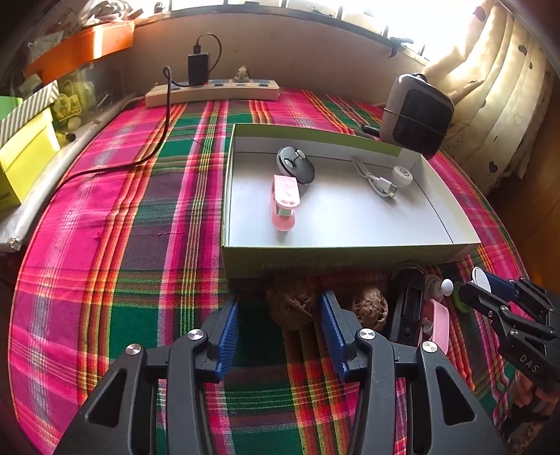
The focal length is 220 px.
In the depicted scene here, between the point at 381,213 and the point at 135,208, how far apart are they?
0.23 m

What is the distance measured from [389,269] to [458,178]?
1.176ft

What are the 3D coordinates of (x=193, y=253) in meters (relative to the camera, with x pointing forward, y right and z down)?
(0.141, -0.060, 0.010)

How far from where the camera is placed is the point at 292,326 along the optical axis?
0.365ft

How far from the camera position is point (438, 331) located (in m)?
0.10

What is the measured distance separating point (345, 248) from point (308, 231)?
0.170ft

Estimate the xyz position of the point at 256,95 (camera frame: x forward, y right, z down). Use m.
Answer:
(0.331, -0.043, -0.259)

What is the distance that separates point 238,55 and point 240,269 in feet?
1.72

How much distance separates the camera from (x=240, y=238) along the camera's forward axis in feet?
0.49

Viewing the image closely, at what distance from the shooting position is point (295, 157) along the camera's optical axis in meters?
0.19

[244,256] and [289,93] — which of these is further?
[289,93]

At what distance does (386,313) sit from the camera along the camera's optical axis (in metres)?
0.11

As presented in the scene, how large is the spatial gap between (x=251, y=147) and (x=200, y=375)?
0.677ft

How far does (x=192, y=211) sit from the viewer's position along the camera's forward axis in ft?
0.53

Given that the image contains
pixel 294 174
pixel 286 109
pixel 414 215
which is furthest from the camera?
pixel 286 109

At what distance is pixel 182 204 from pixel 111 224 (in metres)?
0.07

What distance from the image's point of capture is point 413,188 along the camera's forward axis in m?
0.23

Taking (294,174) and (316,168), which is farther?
(316,168)

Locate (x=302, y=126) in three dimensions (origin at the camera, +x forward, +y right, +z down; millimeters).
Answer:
(278, 32, -159)

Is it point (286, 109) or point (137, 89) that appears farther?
point (137, 89)

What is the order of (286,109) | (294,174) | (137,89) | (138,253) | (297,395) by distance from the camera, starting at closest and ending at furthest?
(297,395) < (138,253) < (294,174) < (286,109) < (137,89)

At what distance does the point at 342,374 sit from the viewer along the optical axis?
0.214ft

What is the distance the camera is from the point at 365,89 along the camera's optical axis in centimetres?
45.6
